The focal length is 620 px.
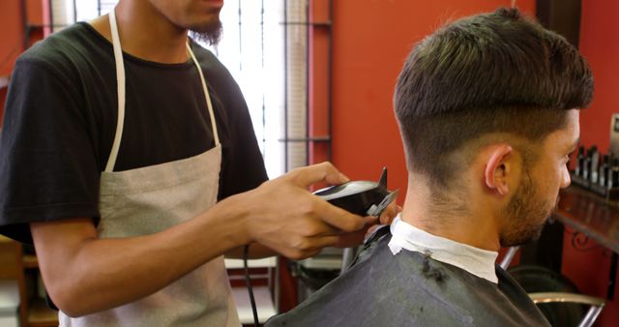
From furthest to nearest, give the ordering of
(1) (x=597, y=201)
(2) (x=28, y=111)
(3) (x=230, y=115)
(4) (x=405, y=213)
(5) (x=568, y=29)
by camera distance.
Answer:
(5) (x=568, y=29)
(1) (x=597, y=201)
(3) (x=230, y=115)
(4) (x=405, y=213)
(2) (x=28, y=111)

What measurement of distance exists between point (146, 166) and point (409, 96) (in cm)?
53

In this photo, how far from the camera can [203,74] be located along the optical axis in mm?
1467

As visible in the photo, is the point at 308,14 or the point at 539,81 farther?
the point at 308,14

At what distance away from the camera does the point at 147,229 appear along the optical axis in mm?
1259

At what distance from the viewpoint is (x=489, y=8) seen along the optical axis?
3.43 meters

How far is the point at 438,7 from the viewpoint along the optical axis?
11.1 feet

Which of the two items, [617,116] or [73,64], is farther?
[617,116]

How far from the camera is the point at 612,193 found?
2.57 m

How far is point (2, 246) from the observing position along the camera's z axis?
121 inches

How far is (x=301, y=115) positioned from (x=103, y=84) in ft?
7.39

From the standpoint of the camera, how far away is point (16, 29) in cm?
316

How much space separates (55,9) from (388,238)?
2.55m

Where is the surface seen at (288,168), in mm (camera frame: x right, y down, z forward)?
(-116, 30, 3480)

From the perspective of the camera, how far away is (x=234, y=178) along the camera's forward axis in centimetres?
153

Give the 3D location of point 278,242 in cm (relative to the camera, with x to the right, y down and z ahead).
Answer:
(-5, 13, 101)

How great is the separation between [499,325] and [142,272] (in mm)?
630

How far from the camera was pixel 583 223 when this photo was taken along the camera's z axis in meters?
2.31

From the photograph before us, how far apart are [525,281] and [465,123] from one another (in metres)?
2.08

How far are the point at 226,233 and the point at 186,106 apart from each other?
0.41 metres

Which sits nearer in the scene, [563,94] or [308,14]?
[563,94]

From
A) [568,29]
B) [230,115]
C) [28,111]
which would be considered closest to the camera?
[28,111]

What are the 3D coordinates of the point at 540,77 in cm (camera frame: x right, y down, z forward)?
(40, -15, 108)
